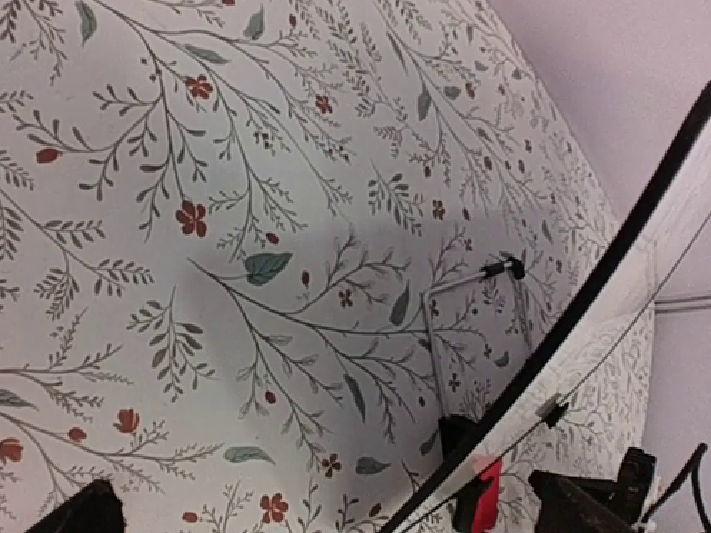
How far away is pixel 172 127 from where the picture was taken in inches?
9.18

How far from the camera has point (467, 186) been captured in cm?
41.4

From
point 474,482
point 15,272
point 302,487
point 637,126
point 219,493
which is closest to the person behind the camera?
point 15,272

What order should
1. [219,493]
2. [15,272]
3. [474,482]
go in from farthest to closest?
1. [474,482]
2. [219,493]
3. [15,272]

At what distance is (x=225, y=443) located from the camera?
0.761 feet

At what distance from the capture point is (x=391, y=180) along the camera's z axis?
13.58 inches

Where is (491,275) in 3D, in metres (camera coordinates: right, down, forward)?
(0.121, 0.008, 0.424)

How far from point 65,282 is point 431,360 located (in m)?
0.253

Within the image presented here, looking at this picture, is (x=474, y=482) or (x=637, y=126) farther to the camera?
(x=637, y=126)

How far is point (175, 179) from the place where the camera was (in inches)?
9.12

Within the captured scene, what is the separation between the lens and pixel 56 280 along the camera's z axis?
0.609ft

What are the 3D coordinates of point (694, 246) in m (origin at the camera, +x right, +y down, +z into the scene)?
(0.639, -0.037, 0.769)

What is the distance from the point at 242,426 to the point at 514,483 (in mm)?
305

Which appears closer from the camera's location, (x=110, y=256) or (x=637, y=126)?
(x=110, y=256)

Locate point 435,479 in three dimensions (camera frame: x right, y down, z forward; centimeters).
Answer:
(3.5, 9.2, 19.6)

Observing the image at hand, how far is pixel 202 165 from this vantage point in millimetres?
243

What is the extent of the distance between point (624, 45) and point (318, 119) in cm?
47.1

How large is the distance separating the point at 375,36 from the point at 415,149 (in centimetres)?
9.7

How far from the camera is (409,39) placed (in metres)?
0.390

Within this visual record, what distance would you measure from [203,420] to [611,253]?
196 mm

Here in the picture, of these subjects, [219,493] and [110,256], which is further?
[219,493]

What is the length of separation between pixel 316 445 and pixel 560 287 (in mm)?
375

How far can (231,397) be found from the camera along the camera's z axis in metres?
0.238
